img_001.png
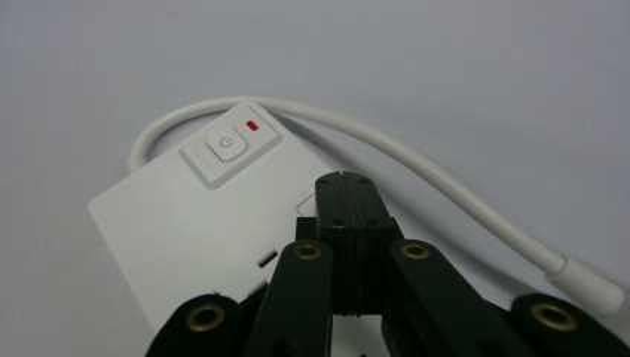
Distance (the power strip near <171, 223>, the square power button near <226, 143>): 40 millimeters.
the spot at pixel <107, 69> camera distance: 215 millimeters.
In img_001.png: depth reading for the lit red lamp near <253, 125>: 145 millimeters.
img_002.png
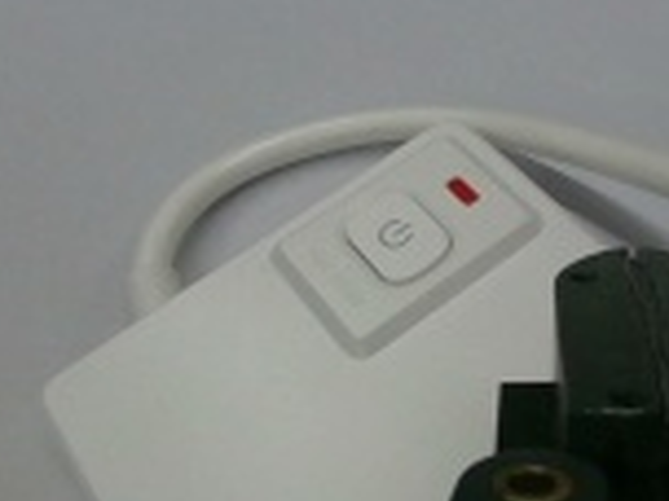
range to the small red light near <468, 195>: 164 millimeters.
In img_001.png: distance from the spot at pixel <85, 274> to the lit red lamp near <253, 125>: 99 millimeters.
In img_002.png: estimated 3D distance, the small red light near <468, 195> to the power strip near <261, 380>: 46 millimeters.
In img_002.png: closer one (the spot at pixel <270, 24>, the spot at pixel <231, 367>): The spot at pixel <231, 367>.
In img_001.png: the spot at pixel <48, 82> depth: 212 millimeters.
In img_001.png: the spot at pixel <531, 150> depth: 161 millimeters.
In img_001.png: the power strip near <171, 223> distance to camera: 124 millimeters.
